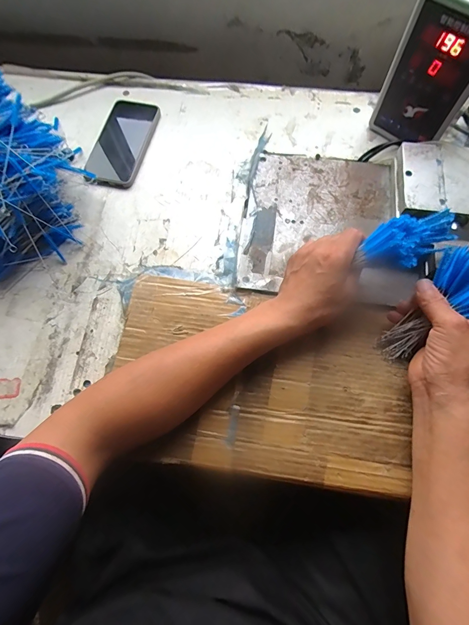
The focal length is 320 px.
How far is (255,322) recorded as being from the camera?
13.96 inches

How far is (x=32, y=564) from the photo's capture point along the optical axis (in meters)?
0.225

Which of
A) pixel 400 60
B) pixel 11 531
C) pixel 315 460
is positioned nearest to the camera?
pixel 11 531

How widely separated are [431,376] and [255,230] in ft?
0.897

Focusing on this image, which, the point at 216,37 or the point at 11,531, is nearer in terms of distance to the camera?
the point at 11,531

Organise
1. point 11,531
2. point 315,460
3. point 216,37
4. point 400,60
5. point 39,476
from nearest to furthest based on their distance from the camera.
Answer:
point 11,531 → point 39,476 → point 315,460 → point 400,60 → point 216,37

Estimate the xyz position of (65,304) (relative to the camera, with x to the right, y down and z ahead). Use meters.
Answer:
(-0.224, -0.011, 0.424)

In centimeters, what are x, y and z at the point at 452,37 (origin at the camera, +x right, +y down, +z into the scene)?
(25.1, -31.8, 36.9)

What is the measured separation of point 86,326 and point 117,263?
0.314ft

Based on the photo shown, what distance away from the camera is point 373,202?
456 millimetres

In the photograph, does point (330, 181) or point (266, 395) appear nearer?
point (266, 395)

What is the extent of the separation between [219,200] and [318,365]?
27.8cm

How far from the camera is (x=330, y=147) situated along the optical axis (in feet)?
1.671

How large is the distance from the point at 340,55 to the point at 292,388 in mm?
621

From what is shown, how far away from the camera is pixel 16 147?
395 millimetres

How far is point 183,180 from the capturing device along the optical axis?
0.491 meters

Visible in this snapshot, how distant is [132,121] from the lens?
52.3cm

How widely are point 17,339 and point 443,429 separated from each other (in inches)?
19.28

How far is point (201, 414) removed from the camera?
36.9cm

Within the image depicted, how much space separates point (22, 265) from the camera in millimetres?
435

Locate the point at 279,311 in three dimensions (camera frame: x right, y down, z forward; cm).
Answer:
(5.1, -0.1, 35.8)

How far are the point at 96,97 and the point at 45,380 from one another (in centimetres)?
49.0

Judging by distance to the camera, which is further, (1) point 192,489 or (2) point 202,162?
(2) point 202,162
